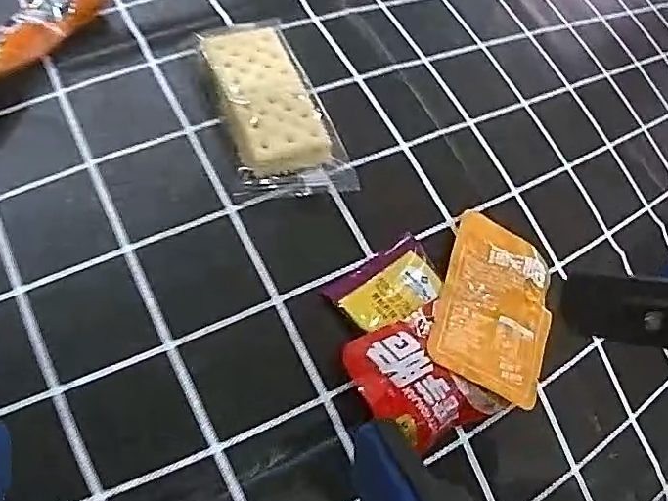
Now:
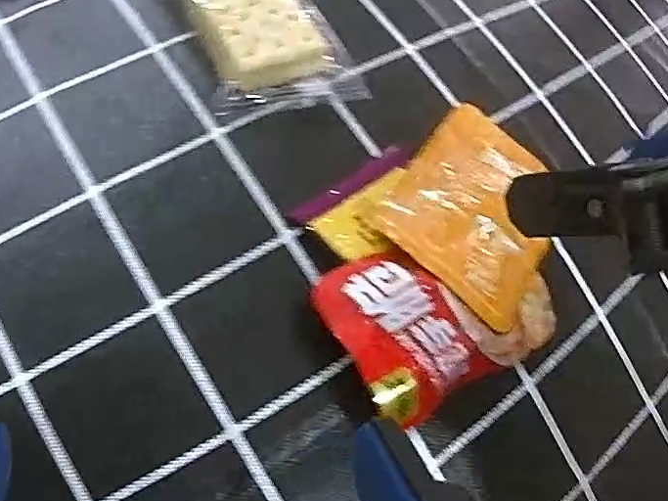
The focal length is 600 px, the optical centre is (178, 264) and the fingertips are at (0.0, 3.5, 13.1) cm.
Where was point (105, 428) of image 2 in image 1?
[113, 436]
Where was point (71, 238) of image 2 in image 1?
[106, 283]
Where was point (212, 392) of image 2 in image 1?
[203, 417]
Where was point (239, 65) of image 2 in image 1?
[255, 154]
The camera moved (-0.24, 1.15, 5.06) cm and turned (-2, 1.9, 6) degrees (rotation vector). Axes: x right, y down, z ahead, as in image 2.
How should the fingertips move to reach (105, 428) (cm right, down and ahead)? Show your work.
Match in image 1: (113, 436)
Lens distortion: small
With the camera's turn undone = (113, 436) rotated by (2, -1.9, -6) degrees = (111, 421)
Parallax in y = 421 − 428 = -7 px, too small to triangulate
Depth by eye ≈ 16.8 cm
Right of the camera = (x − centre x) × depth / focal length = (105 − 178) × 16.8 / 600 = -2.0 cm
Down from the camera = (y − centre y) × depth / focal length = (428 − 264) × 16.8 / 600 = 4.6 cm
From the fingertips = (right, down, depth) − fingertips = (-2.0, 4.6, 16.8) − (0.0, 3.5, 13.1) = (-2.0, 1.1, 3.7) cm
Between the fingers? no
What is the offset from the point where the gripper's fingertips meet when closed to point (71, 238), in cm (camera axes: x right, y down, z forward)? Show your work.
Match in image 1: (106, 283)
Lens distortion: small
With the camera's turn undone = (106, 283) rotated by (2, -1.9, -6) degrees = (87, 271)
Parallax in y = 271 − 238 = 33 px
Pixels from centre = 271 − 264 = 7 px
Depth = (focal length × move down − pixels from centre × move ahead) / parallax = (600 × 1.15 − 7 × 5.06) / 33 = (690 − 35.42) / 33 = 654.58 / 33 = 19.8 cm
Right of the camera = (x − centre x) × depth / focal length = (71 − 178) × 19.8 / 600 = -3.5 cm
Down from the camera = (y − centre y) × depth / focal length = (238 − 264) × 19.8 / 600 = -0.9 cm
From the fingertips = (right, down, depth) − fingertips = (-3.5, -0.9, 19.8) − (0.0, 3.5, 13.1) = (-3.5, -4.4, 6.7) cm
Between the fingers? no
